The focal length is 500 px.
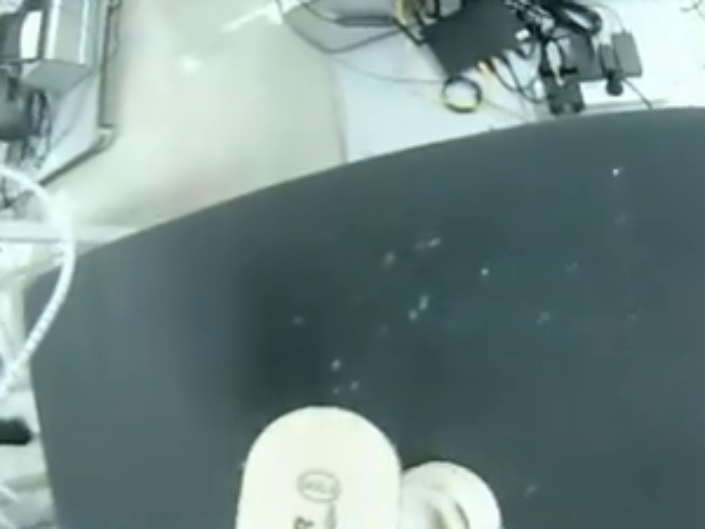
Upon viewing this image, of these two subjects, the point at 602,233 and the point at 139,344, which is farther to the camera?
the point at 139,344

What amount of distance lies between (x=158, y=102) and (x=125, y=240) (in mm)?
1266

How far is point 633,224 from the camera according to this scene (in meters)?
0.256

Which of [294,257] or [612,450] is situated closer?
[612,450]

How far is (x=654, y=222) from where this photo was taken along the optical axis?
250 millimetres

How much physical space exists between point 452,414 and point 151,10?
73.96 inches

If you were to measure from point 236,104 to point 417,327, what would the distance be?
122.1cm

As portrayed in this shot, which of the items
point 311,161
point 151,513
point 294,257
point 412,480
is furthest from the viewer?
point 311,161

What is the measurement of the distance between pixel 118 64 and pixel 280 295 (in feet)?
5.730

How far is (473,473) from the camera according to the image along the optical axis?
28.8 cm

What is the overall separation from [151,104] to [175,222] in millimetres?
1340

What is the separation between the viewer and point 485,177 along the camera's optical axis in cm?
30.0

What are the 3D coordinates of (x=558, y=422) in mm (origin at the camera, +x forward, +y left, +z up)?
(267, -124, -87)

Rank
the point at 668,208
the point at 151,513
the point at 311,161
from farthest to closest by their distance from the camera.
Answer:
the point at 311,161, the point at 151,513, the point at 668,208

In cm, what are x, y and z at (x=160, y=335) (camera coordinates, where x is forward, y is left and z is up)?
(42.7, 17.4, -6.0)

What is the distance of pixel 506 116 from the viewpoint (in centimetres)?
92.9

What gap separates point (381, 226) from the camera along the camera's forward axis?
33.0cm

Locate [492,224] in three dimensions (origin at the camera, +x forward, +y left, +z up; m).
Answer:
(0.296, -0.085, 0.026)

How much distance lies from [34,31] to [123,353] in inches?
65.85

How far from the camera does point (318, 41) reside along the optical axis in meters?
1.038

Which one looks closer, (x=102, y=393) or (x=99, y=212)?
(x=102, y=393)

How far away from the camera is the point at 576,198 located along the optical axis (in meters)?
0.272

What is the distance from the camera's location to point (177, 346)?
1.365ft
